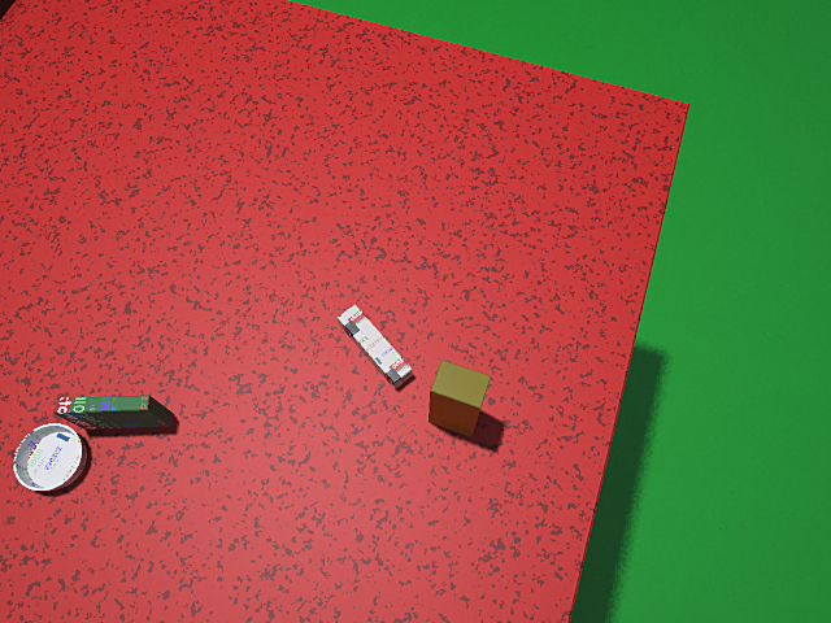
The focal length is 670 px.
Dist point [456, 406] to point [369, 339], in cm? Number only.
11.3

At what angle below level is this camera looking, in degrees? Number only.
67

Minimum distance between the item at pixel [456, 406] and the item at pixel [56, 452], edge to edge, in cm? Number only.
27.1

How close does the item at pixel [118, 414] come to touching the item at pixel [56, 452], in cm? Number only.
0.4

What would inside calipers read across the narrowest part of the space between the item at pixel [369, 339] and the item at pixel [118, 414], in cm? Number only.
15.4

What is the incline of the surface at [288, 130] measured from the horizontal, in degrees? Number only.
0

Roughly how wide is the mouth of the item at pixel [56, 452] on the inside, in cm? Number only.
4.9

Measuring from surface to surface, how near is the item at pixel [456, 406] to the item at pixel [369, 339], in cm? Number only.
2.7

